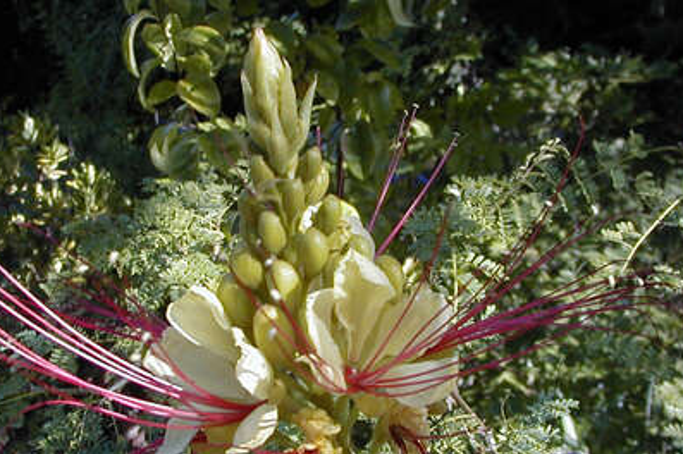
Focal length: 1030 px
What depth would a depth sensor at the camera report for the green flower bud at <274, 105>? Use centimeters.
25.2

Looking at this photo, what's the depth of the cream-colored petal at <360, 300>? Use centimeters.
26.4

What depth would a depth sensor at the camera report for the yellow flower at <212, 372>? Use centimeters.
27.6

